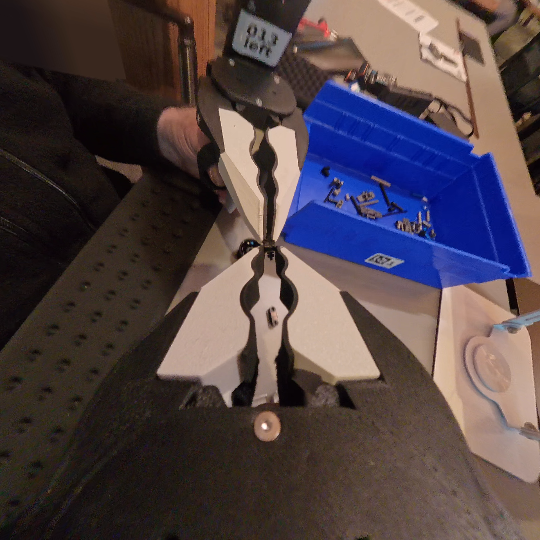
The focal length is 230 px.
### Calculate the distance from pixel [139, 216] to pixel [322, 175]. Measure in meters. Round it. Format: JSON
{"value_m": 0.28}

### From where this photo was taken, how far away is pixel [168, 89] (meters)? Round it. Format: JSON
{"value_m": 0.50}

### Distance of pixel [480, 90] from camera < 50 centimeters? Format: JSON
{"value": false}

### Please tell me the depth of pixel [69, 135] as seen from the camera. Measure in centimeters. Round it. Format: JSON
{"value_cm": 23}

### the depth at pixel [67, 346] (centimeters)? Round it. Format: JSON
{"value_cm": 19}

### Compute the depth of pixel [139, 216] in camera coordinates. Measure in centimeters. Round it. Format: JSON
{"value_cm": 25}

